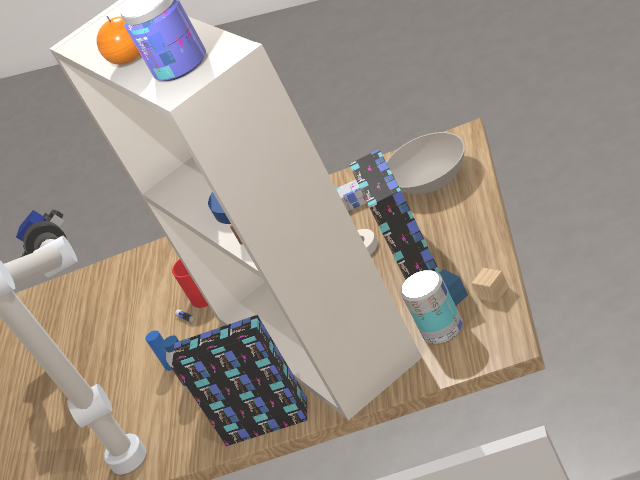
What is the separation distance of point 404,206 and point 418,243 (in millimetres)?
84

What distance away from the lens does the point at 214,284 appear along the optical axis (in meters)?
2.505

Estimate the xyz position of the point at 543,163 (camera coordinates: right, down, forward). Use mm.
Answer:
(674, -231, 3983)

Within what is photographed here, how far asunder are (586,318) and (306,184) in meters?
1.586

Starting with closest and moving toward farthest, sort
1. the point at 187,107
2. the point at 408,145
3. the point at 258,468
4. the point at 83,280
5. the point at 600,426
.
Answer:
the point at 187,107 → the point at 408,145 → the point at 83,280 → the point at 600,426 → the point at 258,468

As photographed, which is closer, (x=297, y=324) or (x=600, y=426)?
(x=297, y=324)

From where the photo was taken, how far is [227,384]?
2182 millimetres

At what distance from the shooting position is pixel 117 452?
90.80 inches

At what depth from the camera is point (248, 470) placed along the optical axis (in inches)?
136.80

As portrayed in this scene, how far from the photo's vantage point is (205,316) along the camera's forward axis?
8.500 ft

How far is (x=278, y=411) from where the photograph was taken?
87.37 inches

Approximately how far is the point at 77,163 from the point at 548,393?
2.635 metres

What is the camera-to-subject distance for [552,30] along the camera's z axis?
455.5 centimetres

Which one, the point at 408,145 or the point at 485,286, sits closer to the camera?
the point at 485,286

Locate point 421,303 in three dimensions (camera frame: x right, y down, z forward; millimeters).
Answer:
(168, 105, 2186)

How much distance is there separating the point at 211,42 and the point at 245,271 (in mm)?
675

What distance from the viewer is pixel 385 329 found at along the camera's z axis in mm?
2173
